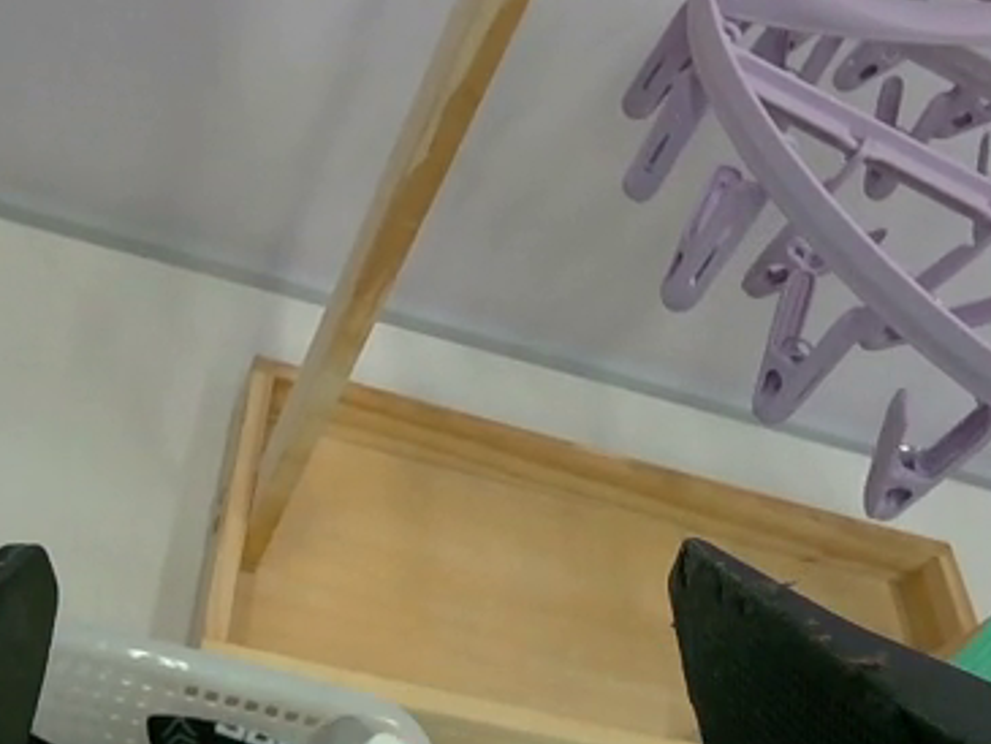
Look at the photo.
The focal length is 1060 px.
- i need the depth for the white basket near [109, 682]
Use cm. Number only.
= 52.1
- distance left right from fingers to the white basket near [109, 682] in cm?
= left: 11.8
